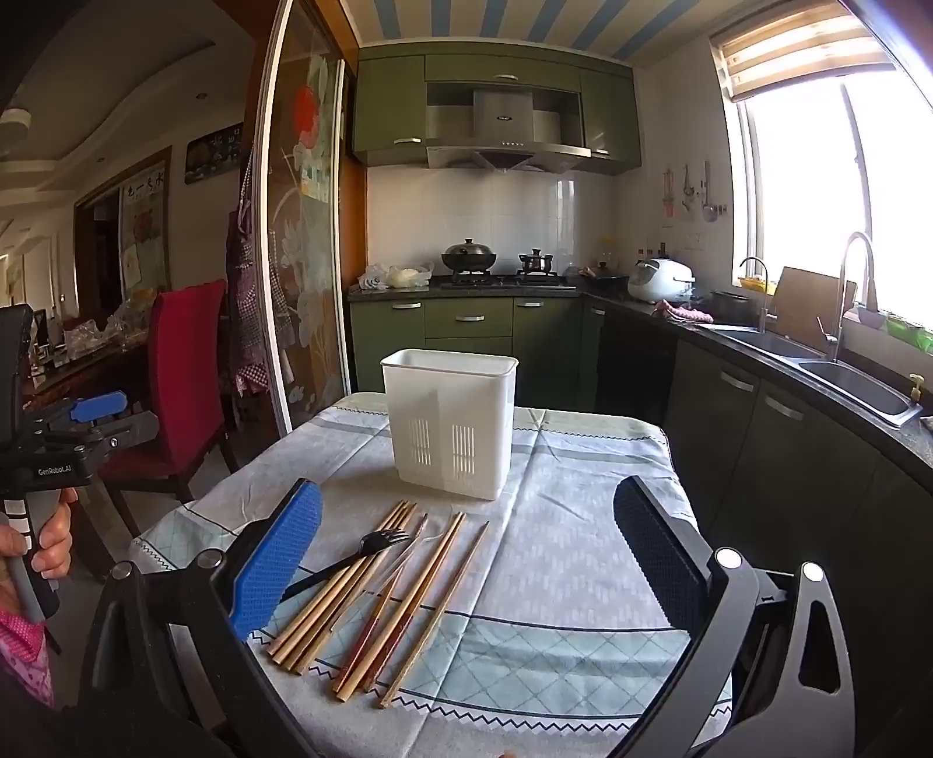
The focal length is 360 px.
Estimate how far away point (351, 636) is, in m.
0.230
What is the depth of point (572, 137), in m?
1.811
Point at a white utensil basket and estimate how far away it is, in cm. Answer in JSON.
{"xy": [452, 403], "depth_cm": 37.1}
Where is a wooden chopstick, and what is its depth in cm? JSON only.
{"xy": [302, 614], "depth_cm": 24.0}
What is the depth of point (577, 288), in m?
1.921
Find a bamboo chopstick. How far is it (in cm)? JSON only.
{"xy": [465, 564], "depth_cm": 31.1}
